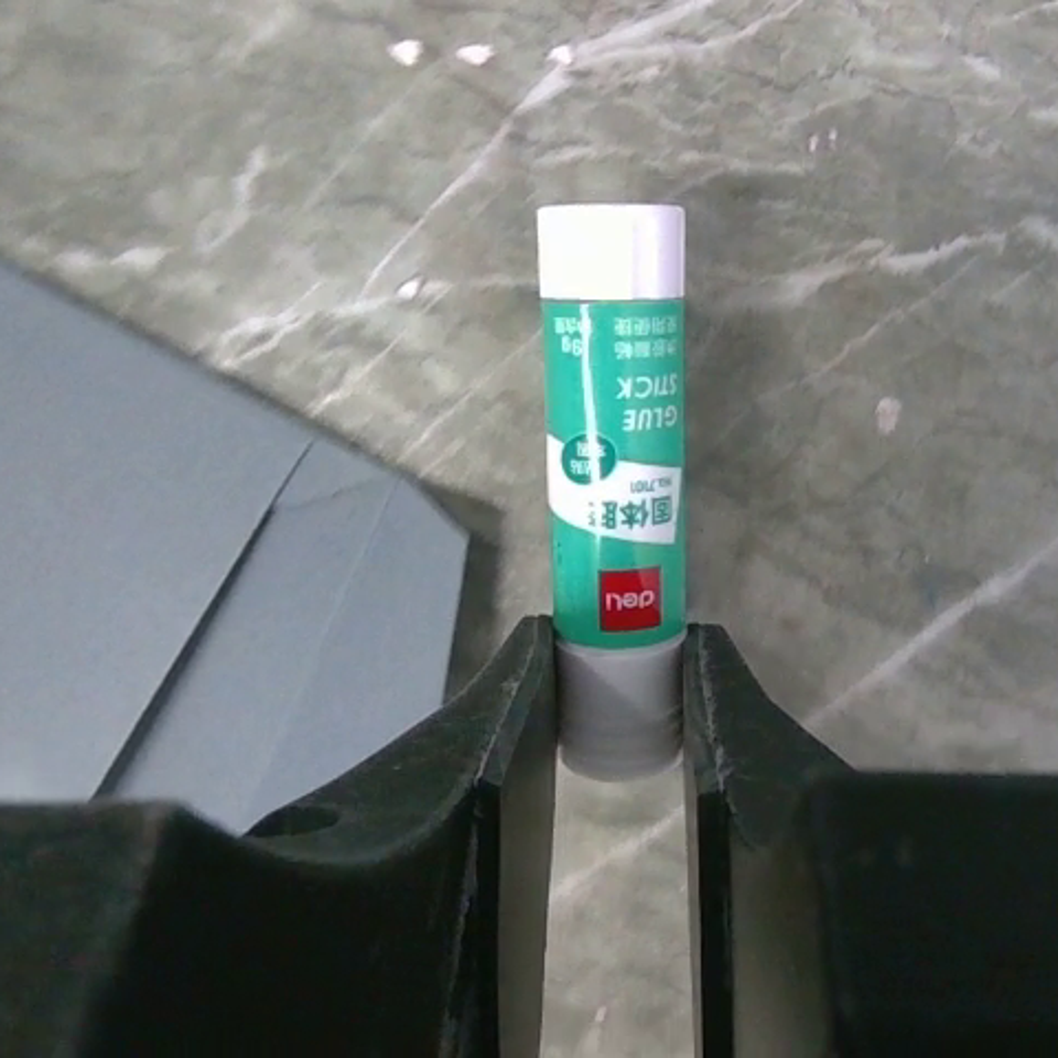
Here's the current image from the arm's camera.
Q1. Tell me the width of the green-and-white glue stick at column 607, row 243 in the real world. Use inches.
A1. around 0.7 in

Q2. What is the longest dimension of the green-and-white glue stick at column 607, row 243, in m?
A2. around 0.080 m

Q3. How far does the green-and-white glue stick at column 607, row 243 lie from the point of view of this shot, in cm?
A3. around 12.0 cm

